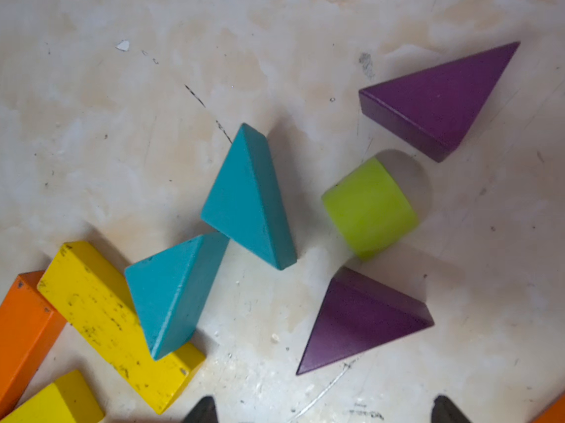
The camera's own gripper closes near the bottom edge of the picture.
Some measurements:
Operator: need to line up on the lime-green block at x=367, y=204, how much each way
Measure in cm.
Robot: Right: 2 centimetres / up: 4 centimetres
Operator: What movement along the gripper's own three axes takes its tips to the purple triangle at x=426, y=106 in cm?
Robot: Right: 4 centimetres / up: 7 centimetres / forward: 7 centimetres
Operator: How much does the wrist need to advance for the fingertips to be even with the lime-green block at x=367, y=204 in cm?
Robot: About 7 centimetres
